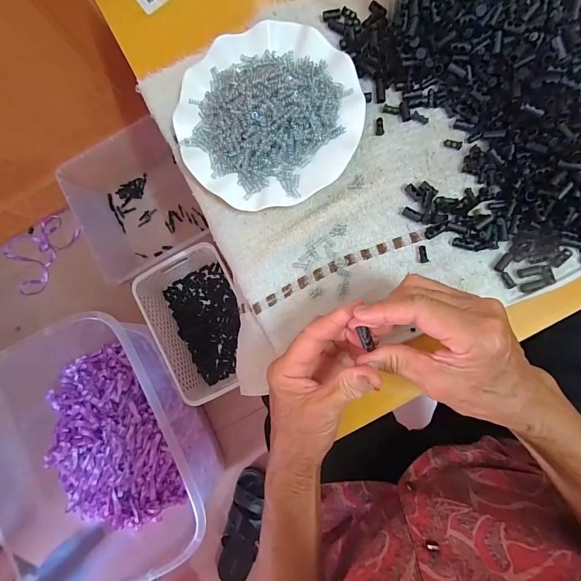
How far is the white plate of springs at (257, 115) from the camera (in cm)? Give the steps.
Edge pixels: (172, 115), (365, 115)
Real size: about 18.7 cm
Size in pixels = 365 - 172 = 193 px
Focal length: about 350 px
Distance from the camera = focal length * real size / size in pixels = 350 * 18.7 / 193 = 33.9 cm
